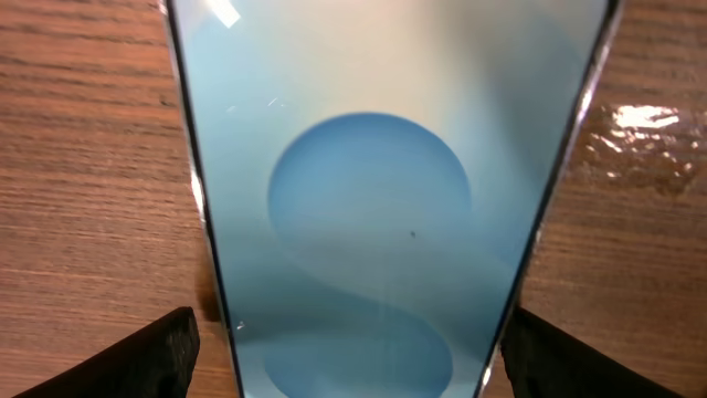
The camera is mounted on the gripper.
Prompt: how far the phone seen at (383, 114) from gripper fingers
(Unit: centimetres)
Response: 5.7 centimeters

